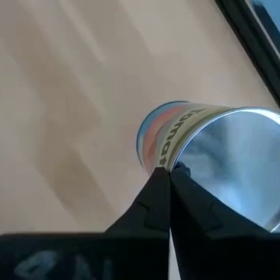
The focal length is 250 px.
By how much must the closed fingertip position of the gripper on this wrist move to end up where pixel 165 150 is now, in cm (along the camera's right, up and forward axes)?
(0.1, 1.2, 1.0)

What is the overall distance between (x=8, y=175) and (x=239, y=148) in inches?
10.41

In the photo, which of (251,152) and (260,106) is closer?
(251,152)

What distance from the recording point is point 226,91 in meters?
0.309

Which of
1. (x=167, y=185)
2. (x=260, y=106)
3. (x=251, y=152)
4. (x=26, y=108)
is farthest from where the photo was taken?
(x=260, y=106)

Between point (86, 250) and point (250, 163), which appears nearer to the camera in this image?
point (86, 250)

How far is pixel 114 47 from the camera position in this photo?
296 millimetres

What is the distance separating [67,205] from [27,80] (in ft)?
0.500

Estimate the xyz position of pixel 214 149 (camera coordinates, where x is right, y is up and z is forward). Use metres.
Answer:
(0.039, -0.005, 0.130)

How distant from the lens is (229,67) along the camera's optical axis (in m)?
0.308

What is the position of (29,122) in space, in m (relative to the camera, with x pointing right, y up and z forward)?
(-0.128, 0.020, 0.292)

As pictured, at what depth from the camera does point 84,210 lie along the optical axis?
0.301m

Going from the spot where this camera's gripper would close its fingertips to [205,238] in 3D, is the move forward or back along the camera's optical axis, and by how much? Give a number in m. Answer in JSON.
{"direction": "back", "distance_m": 0.051}

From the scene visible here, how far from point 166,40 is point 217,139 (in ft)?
0.687

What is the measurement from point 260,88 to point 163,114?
20.9 centimetres

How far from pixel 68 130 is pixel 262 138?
224 millimetres

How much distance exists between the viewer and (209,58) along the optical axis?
12.03 inches

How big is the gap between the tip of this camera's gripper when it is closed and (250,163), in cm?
5.1

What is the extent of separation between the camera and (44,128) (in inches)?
11.57

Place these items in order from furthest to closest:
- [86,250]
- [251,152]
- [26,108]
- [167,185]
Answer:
[26,108], [251,152], [167,185], [86,250]

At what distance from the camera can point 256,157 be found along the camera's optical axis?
0.129 metres

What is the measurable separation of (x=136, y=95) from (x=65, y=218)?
16.8cm

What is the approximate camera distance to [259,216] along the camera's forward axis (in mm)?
131

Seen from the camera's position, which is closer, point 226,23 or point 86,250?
point 86,250

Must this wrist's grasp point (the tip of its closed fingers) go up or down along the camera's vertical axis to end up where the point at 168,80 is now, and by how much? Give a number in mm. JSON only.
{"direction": "up", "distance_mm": 89}

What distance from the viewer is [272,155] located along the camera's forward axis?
5.04 inches

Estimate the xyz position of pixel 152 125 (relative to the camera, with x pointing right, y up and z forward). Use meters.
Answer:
(0.008, 0.009, 0.164)
